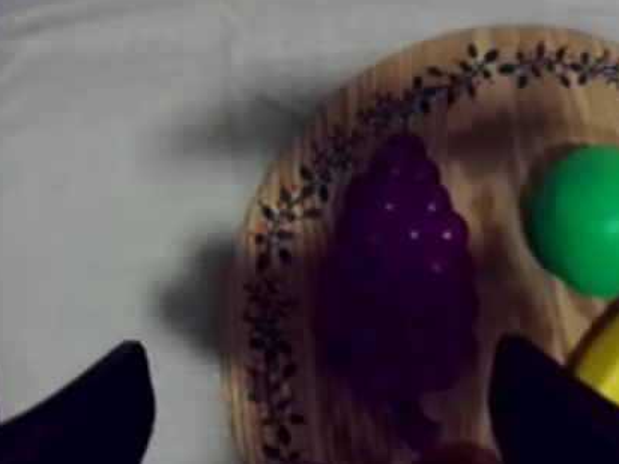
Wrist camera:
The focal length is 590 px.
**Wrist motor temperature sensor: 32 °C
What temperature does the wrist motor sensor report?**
32 °C

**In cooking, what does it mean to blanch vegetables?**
To boil them briefly, then cool them quickly.

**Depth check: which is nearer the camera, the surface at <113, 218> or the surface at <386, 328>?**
Between the surface at <113, 218> and the surface at <386, 328>, the one closer to the camera is the surface at <386, 328>.

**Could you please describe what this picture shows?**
The picture shows a purple, grape-shaped object on a wooden board with a leafy printed border, with a green rounded object and part of a yellow one to the right, a pale cloth beneath the board, and dark gripper fingers at the lower edge.

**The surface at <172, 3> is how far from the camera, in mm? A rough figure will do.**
The distance from the camera to the surface at <172, 3> is 277 mm.

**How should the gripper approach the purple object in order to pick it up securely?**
Grasp it gently across its sides.

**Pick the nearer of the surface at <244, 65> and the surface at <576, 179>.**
Looking at the surface at <244, 65> and the surface at <576, 179>, the camera sits closer to the surface at <576, 179>.

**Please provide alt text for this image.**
A purple toy bunch of grapes lies on a round wooden board beside green and yellow objects.

